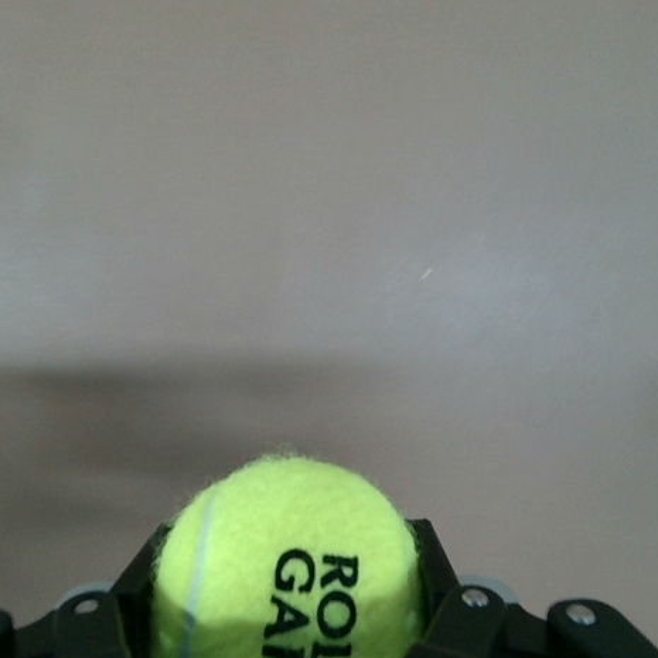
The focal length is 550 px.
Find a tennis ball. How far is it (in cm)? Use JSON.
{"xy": [286, 579], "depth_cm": 11.2}
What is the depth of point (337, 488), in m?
0.129
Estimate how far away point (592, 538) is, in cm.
39.9
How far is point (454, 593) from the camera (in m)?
0.114
